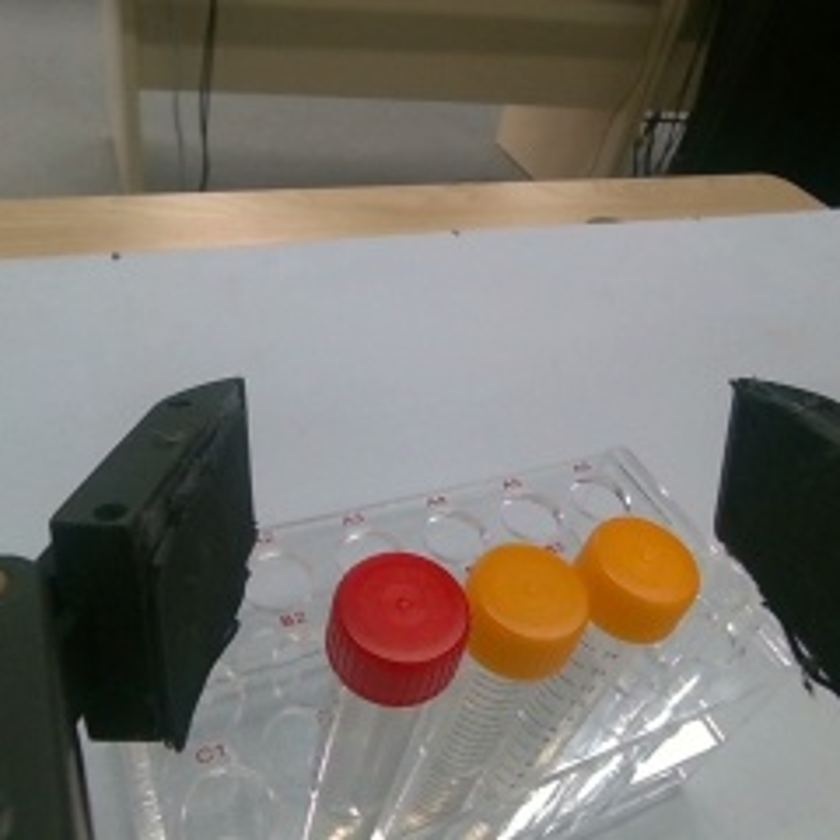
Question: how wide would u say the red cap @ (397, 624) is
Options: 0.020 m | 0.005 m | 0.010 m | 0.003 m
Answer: 0.020 m

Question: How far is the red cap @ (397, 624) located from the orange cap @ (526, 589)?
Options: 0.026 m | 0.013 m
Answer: 0.026 m

